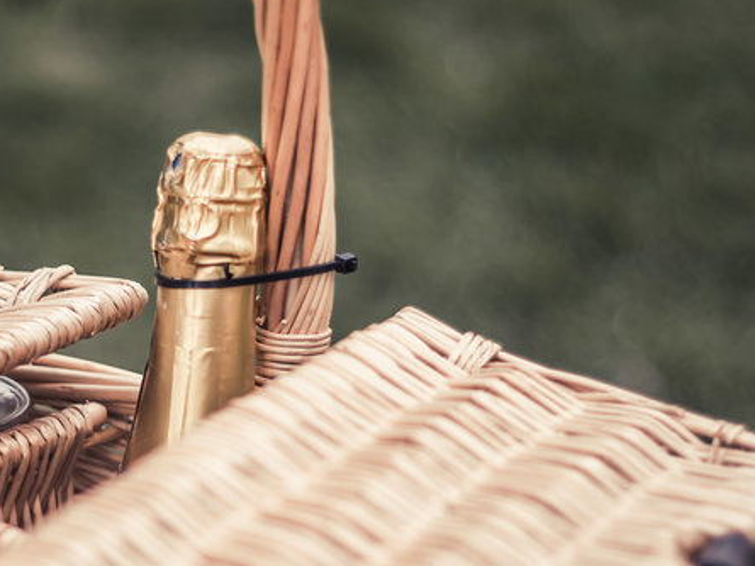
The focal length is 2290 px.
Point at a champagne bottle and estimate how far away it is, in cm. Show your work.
Location: (202, 314)
Edge pixels: (172, 439), (223, 138)
Size in pixels = √((223 − 172)² + (439 − 138)²) = 305 px
Physical size ≈ 10.3 cm
Depth = focal length × physical size / size in pixels = 2290 × 10.3 / 305 = 77.3 cm
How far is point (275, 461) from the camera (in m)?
0.67
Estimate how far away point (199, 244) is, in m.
0.77
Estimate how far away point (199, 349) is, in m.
0.78
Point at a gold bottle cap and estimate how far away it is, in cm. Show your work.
Location: (209, 207)
Edge pixels: (199, 278), (223, 136)
Size in pixels = √((223 − 199)² + (278 − 136)²) = 144 px
Physical size ≈ 4.8 cm
Depth = focal length × physical size / size in pixels = 2290 × 4.8 / 144 = 76.3 cm
